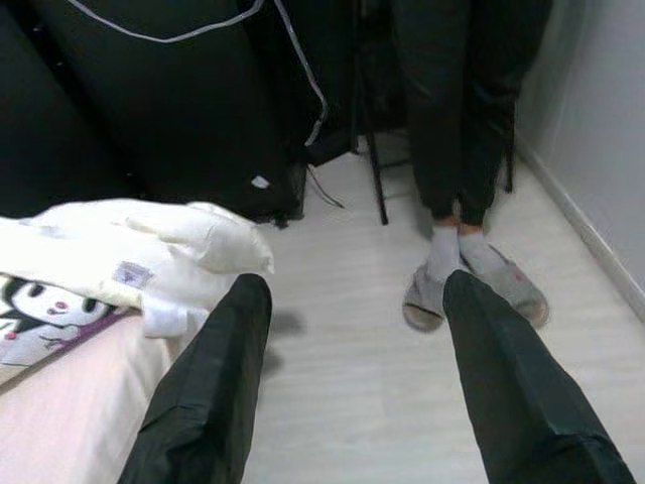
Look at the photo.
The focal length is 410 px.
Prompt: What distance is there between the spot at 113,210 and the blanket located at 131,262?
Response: 10.6 cm.

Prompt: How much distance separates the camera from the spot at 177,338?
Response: 59.7 cm.

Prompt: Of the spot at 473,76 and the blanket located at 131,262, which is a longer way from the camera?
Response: The spot at 473,76.

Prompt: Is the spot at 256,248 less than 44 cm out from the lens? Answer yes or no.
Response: No.

